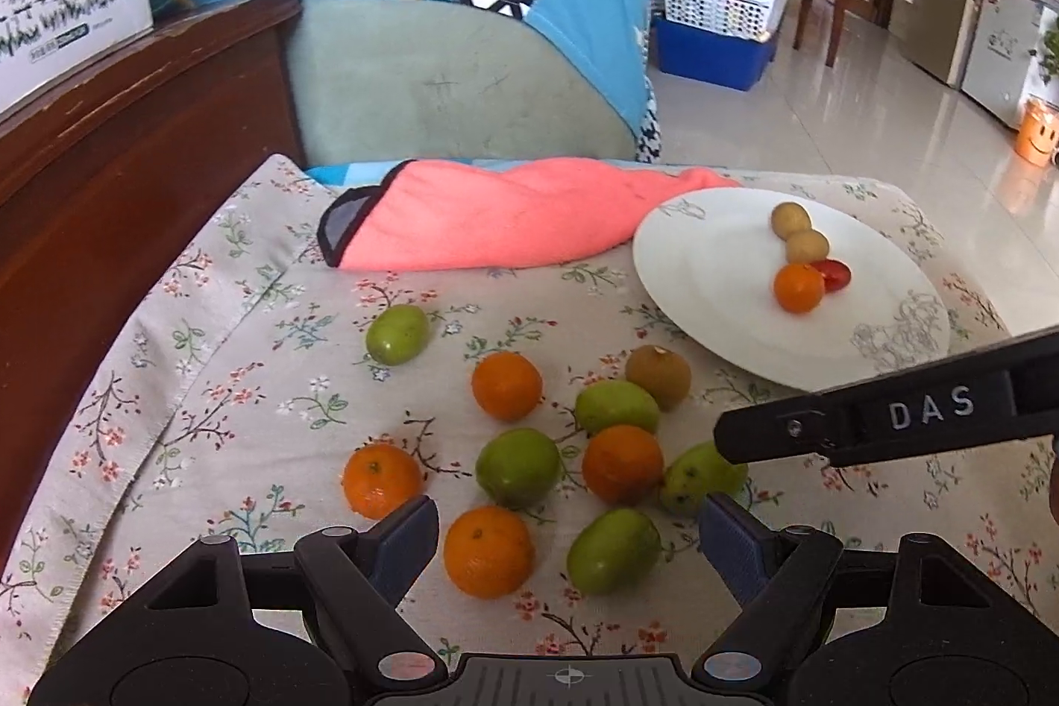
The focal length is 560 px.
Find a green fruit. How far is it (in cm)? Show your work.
Location: (617, 549)
Endpoints: (574, 585), (651, 521)
Apparent span = √((651 - 574)² + (585 - 521)²) = 100 px
Actual span ≈ 3.6 cm
Depth = focal length · actual span / apparent span = 560 · 3.6 / 100 = 20.2 cm
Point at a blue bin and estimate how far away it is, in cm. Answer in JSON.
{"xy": [688, 51], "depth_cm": 161.6}
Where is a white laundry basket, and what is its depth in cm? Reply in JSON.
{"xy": [705, 7], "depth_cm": 148.0}
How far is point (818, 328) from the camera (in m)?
0.30
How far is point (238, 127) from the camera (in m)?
0.35
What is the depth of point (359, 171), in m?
0.45
